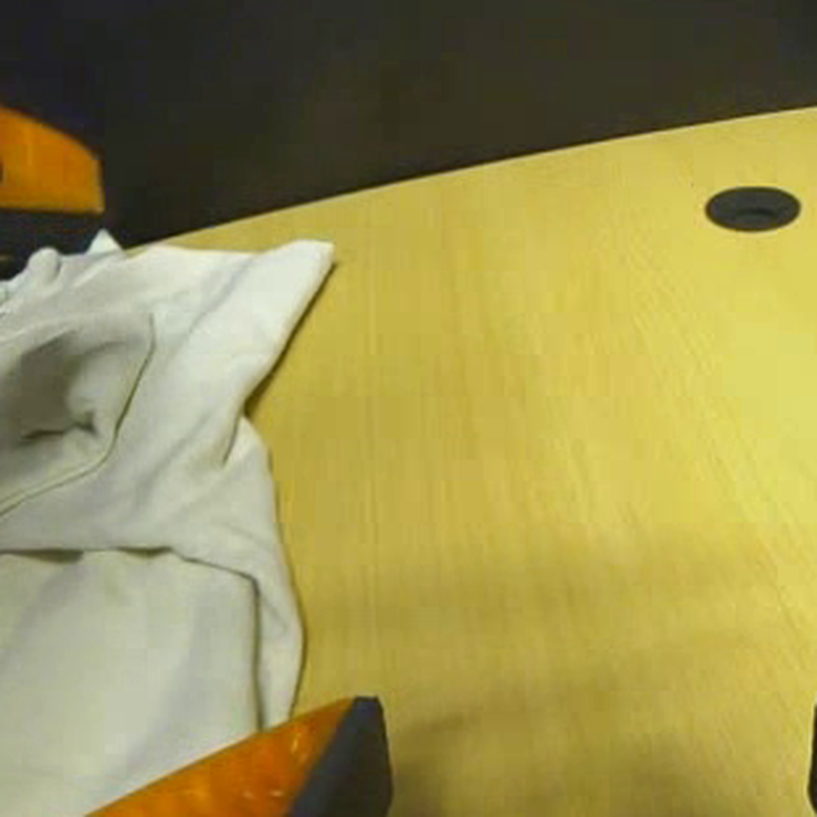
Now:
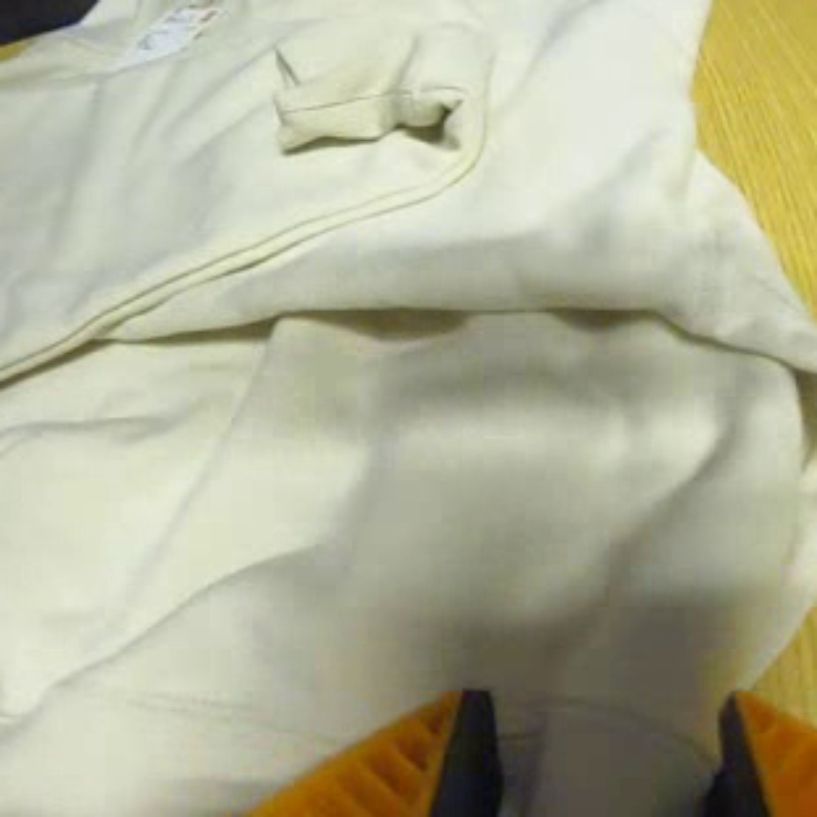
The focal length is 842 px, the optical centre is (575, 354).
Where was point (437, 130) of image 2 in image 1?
[90, 426]
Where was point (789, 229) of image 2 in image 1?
[302, 471]
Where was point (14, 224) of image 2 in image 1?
out of view
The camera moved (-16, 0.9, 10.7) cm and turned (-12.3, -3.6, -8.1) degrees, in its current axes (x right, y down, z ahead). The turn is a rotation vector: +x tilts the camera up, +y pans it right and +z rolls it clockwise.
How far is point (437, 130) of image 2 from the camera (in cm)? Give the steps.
In image 1: (90, 426)
Lens distortion: too large to triangulate
Depth by eye ≈ 25.9 cm
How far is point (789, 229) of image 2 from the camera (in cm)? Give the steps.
In image 1: (302, 471)
Lens distortion: too large to triangulate
Depth by eye ≈ 24.5 cm
